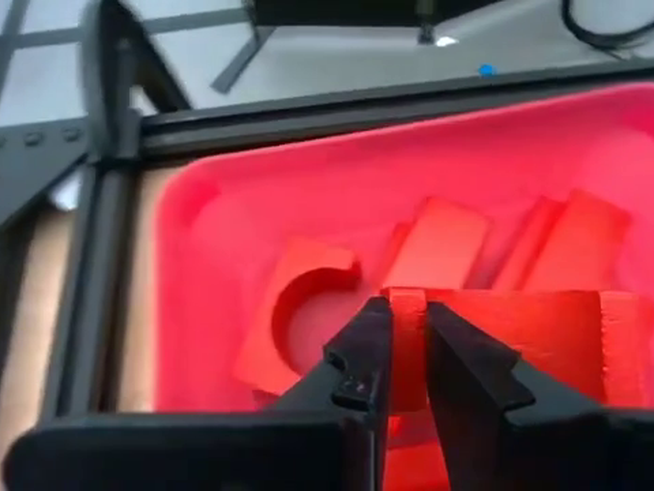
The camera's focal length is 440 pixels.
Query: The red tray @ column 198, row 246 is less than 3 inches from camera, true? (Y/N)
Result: N
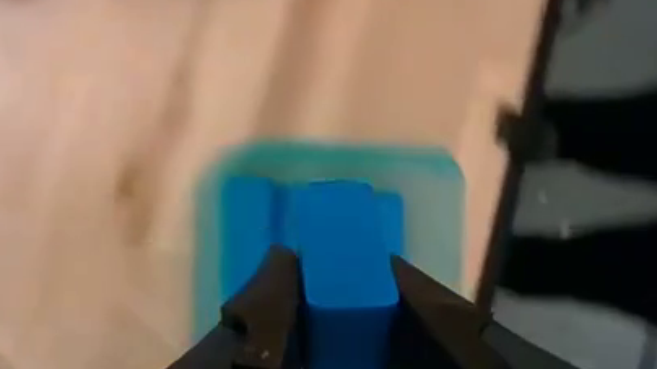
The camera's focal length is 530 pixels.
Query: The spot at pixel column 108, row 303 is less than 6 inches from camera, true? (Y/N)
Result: N
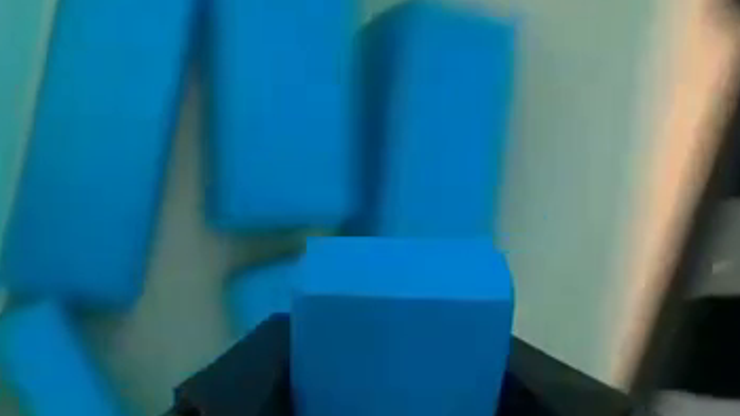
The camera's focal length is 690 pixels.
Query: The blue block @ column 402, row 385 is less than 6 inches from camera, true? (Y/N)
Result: Y
